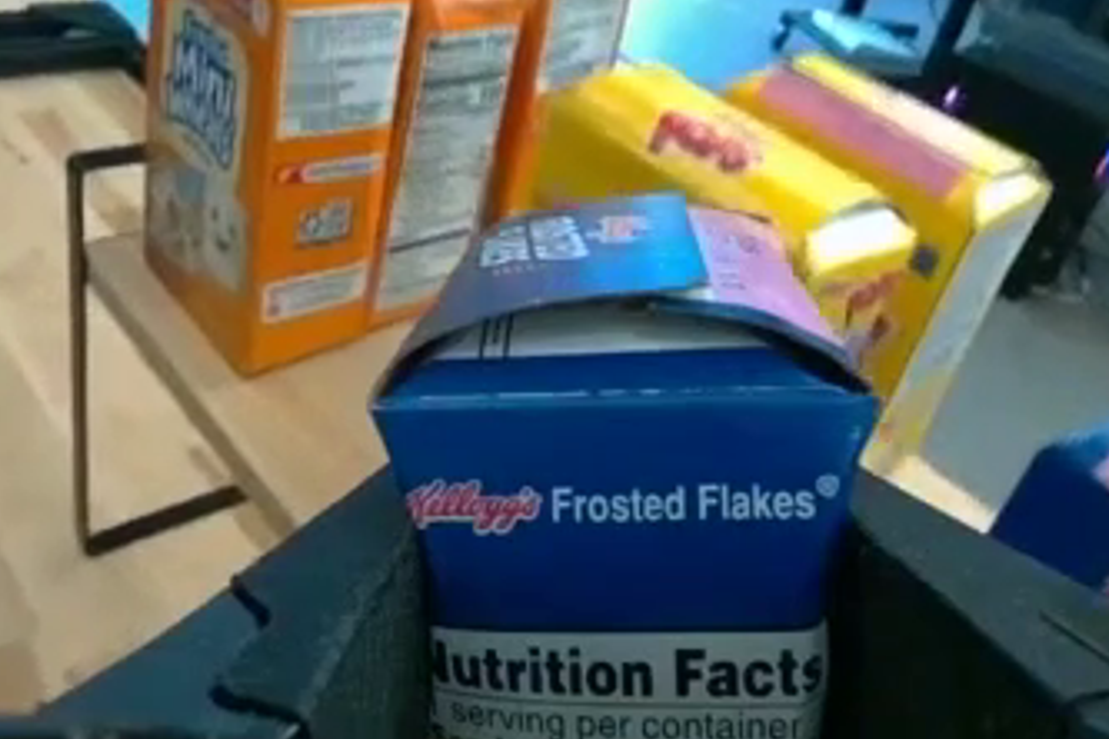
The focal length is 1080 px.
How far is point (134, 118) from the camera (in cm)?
76.1
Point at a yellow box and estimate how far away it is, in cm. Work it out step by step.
Location: (644, 134)
Edges: (544, 109), (904, 274)
Apparent size = √((904 − 544)² + (274 − 109)²) = 396 px
Real size ≈ 8.3 cm
Distance from the camera = focal length × real size ÷ apparent size = 1080 × 8.3 ÷ 396 = 22.6 cm
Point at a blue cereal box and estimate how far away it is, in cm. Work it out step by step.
Location: (621, 404)
Edges: (424, 547), (837, 547)
Apparent size = 837 − 424 = 413 px
Real size ≈ 3.3 cm
Distance from the camera = focal length × real size ÷ apparent size = 1080 × 3.3 ÷ 413 = 8.6 cm
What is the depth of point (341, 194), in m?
0.306
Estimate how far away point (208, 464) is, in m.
0.500
